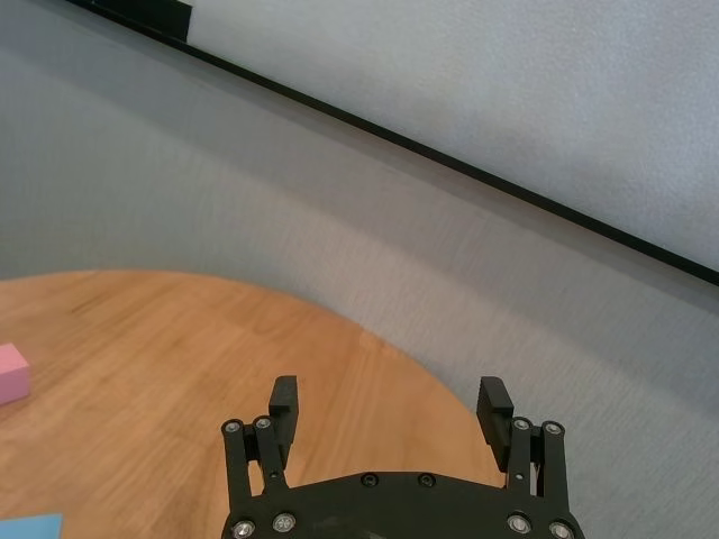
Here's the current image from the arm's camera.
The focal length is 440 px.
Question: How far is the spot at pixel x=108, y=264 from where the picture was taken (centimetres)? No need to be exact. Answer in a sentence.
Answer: The estimated depth of the spot at pixel x=108, y=264 from the camera is 79cm.

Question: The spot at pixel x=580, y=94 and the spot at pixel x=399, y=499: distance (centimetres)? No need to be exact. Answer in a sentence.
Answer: The spot at pixel x=399, y=499 lies at a distance from the spot at pixel x=580, y=94 of about 42cm.

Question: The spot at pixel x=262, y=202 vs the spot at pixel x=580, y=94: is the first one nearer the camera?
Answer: Nope.

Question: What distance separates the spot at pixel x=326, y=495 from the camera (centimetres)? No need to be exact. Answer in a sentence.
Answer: The camera is separated from the spot at pixel x=326, y=495 by 10cm.

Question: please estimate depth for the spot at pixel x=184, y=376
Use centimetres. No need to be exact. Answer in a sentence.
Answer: The estimated depth of the spot at pixel x=184, y=376 from the camera is 40cm.

